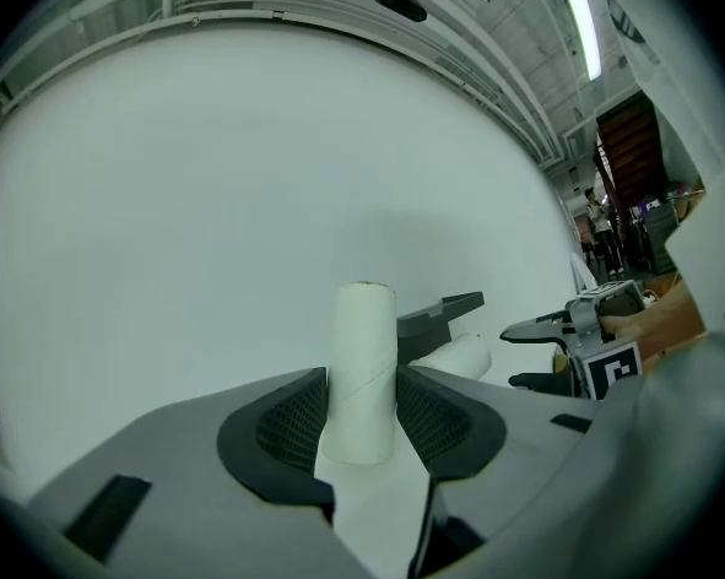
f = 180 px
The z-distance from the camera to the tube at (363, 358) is 11.0 cm.
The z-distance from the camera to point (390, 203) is 34.6 cm.
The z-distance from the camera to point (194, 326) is 18.9 cm.
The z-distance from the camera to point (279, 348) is 23.0 cm.
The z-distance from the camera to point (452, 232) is 40.4 cm.
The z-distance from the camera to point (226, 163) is 23.0 cm.
